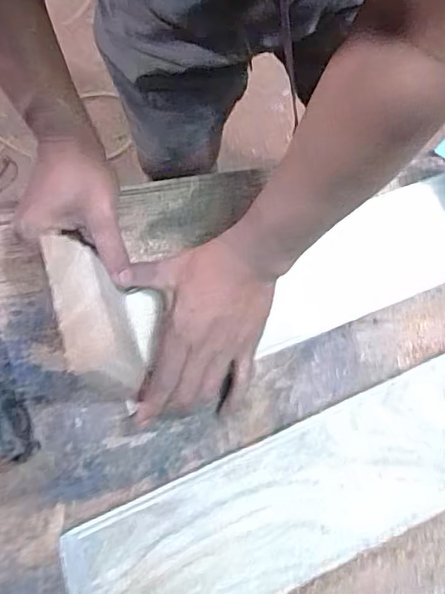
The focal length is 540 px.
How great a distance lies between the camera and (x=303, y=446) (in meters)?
0.466

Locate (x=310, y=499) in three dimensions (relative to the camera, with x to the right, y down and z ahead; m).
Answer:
(0.073, 0.154, 0.452)

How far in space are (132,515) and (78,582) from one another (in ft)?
0.194

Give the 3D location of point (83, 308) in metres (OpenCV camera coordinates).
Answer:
(-0.094, 0.004, 0.403)

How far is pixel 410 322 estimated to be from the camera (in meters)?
0.511

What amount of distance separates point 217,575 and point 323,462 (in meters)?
0.110

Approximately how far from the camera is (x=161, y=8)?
0.514 meters

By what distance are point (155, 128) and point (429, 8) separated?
1.638ft

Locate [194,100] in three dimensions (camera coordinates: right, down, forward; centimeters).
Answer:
(-3.4, -24.8, 65.3)

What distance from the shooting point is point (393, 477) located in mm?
450

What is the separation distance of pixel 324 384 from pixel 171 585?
189 mm

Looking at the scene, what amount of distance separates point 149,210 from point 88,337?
223mm

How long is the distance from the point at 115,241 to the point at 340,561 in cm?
30.7

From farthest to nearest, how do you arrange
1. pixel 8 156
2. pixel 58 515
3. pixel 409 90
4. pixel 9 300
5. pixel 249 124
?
pixel 8 156
pixel 249 124
pixel 9 300
pixel 58 515
pixel 409 90

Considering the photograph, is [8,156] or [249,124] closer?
[249,124]

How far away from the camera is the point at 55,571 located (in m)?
0.494

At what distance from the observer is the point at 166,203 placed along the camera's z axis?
22.84 inches

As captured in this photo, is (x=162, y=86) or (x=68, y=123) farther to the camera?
(x=162, y=86)

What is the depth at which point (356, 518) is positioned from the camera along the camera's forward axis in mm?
445

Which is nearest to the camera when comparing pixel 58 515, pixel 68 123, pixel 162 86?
pixel 68 123

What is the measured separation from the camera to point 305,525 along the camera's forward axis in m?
0.447

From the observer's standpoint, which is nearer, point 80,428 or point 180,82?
point 80,428

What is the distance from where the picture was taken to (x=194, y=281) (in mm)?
459
